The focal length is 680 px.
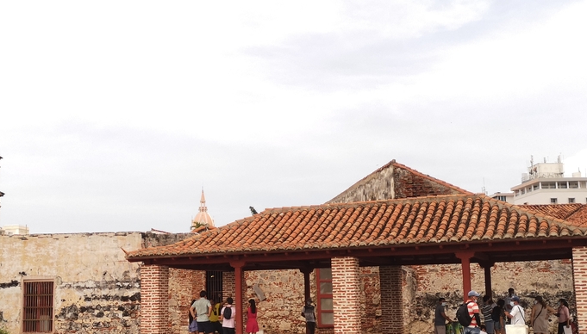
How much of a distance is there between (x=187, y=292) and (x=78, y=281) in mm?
4389

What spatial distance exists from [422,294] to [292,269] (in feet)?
15.6

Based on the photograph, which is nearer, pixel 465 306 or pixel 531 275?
pixel 465 306

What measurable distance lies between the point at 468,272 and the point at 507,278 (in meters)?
7.47

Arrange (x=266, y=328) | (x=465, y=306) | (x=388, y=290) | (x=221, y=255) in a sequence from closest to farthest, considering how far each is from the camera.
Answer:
(x=465, y=306) → (x=221, y=255) → (x=388, y=290) → (x=266, y=328)

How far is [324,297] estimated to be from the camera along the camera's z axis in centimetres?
2510

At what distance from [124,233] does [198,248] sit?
21.9 ft

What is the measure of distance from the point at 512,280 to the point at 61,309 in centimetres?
1450

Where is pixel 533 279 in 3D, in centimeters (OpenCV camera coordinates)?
(742, 350, 2151)

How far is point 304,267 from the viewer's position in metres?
19.1

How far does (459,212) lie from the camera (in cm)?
1620

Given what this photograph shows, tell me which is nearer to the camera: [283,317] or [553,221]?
[553,221]

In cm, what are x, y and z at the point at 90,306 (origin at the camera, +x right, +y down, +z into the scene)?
(-667, 457, 2187)

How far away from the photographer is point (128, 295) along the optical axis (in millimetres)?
21824

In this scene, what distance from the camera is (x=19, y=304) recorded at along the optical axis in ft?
72.1

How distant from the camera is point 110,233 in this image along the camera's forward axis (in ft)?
73.4

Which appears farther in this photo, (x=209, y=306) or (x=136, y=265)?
(x=136, y=265)

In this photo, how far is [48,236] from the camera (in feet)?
73.2

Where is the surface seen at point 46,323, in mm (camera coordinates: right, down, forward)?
(-8154, 5178, 21932)

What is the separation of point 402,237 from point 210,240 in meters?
4.96

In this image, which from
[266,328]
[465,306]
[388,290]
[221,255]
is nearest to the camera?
[465,306]

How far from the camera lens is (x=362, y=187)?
2456 cm

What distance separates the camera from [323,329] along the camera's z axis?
2499 centimetres
